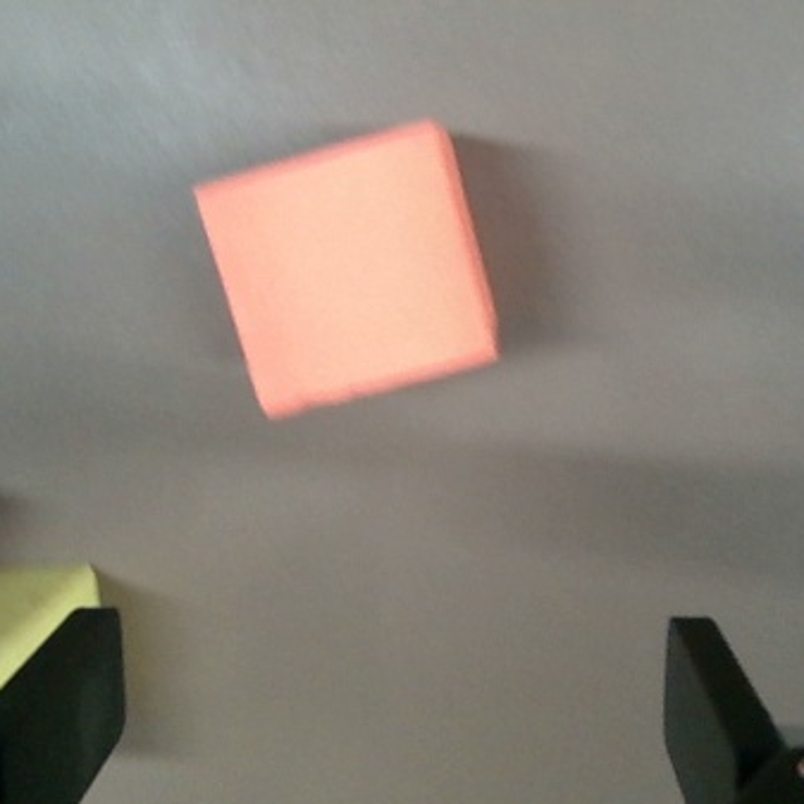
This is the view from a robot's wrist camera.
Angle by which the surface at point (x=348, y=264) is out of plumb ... 89 deg
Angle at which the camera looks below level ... 73 deg
